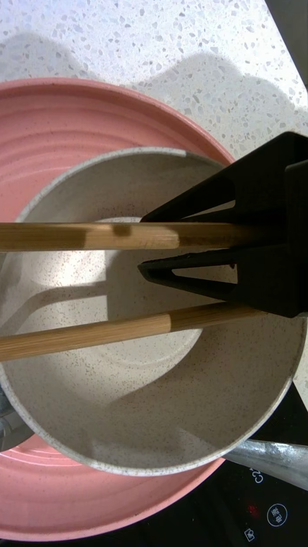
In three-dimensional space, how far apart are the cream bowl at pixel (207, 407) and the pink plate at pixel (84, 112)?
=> Roughly 148 millimetres.
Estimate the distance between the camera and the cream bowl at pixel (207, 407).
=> Roughly 125 millimetres.
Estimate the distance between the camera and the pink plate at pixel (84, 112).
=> Roughly 136 millimetres.
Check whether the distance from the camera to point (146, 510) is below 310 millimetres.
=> Yes.
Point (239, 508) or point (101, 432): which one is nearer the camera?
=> Point (101, 432).
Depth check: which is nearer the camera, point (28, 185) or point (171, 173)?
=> Point (171, 173).
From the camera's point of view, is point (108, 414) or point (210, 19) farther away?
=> Point (210, 19).
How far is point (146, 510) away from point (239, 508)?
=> Roughly 65 millimetres.
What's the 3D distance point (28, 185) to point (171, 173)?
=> Roughly 77 millimetres.
